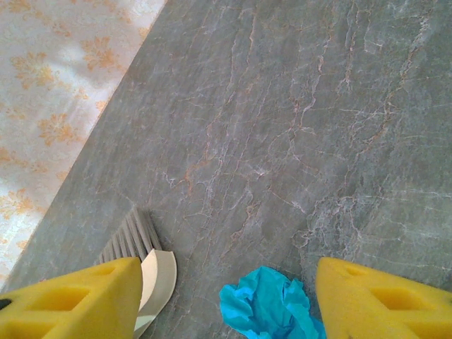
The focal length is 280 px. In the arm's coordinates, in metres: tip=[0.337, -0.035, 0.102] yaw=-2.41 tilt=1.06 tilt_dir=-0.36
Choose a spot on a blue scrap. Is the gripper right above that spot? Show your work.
Blue scrap: at (268, 311)
Spot straight below the gripper: (329, 280)
Offset right in the picture ≈ -0.035 m
Offset up in the picture ≈ -0.015 m
Picture right, in the arm's axes = (cos(yaw), sin(yaw)) = (cos(-2.41), sin(-2.41)) = (-0.744, -0.668)
Picture up, in the arm's axes = (-sin(yaw), cos(yaw)) = (0.668, -0.744)
Move = offset right * picture right + offset up * picture up = -0.035 * (-0.744, -0.668) + (-0.015) * (0.668, -0.744) = (0.016, 0.035) m
Goal = tip + move = (0.337, -0.035) + (0.016, 0.035) = (0.353, 0.000) m
Distance to move = sqrt(0.016^2 + 0.035^2) = 0.038 m
Lined up (within 0.02 m)? 0.038 >= 0.02, so no
